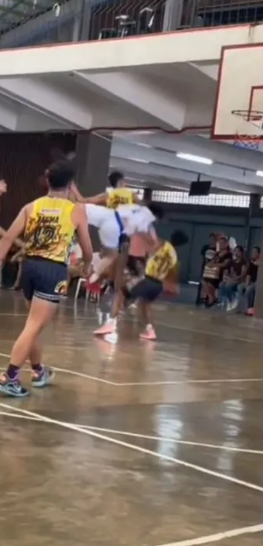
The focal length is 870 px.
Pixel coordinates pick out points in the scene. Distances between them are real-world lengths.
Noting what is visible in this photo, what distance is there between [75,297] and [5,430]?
12.7 meters

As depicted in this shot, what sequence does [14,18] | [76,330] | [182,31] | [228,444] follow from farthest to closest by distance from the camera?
[14,18] > [182,31] > [76,330] > [228,444]

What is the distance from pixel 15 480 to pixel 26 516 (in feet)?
1.66

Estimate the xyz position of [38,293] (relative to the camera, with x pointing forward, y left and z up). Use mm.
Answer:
(5993, 643, -139)

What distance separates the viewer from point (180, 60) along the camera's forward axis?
13359 millimetres

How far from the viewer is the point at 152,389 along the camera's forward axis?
272 inches

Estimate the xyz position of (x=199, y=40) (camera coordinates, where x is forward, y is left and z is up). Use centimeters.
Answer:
(1312, -103, 351)

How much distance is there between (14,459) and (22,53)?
12.3 metres

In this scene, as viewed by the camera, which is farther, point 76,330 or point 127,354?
point 76,330

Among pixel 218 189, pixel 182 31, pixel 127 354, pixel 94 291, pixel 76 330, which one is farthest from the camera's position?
pixel 218 189

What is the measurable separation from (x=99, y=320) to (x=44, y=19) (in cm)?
1051

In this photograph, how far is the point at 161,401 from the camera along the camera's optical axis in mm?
6431

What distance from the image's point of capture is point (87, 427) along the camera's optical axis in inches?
207

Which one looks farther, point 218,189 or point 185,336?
point 218,189

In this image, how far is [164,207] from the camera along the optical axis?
34.5 m

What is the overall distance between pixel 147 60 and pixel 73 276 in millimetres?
5373

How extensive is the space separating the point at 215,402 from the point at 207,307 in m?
13.5

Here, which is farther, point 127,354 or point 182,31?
point 182,31

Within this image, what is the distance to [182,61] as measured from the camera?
13374mm

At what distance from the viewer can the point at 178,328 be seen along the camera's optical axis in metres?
12.7

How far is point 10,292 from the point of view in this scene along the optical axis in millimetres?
16971

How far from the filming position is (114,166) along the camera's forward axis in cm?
2801

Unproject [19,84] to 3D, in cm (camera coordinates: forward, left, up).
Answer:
(1668, 215, 363)
